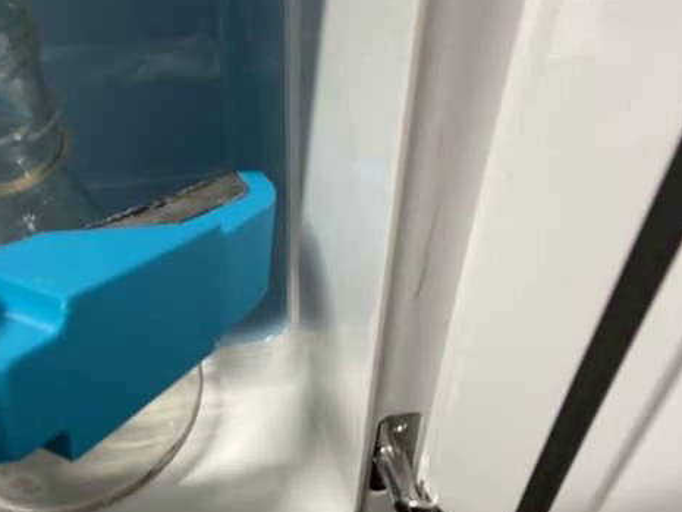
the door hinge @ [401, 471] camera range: 172 millimetres
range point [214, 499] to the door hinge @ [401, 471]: 66 millimetres
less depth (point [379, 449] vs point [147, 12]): point [379, 449]
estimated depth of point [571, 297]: 109 millimetres
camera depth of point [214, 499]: 200 millimetres
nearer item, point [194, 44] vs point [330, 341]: point [330, 341]
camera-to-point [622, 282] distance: 100 millimetres
